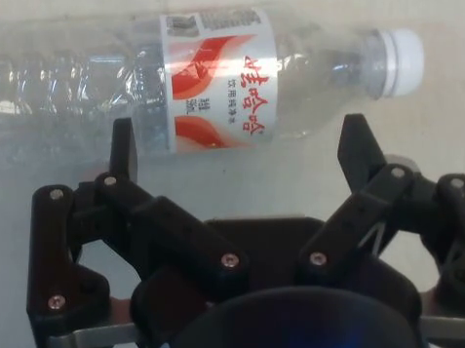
If the bottle near [230, 76] were nudged slightly to the left from the camera's view, would the bottle near [230, 76] and the white cap near [404, 44] end up closer together or further apart?
further apart
Which of the white cap near [404, 44] or the bottle near [230, 76] could be slid right, as the camera sees it, without getting any closer to the other?
the white cap
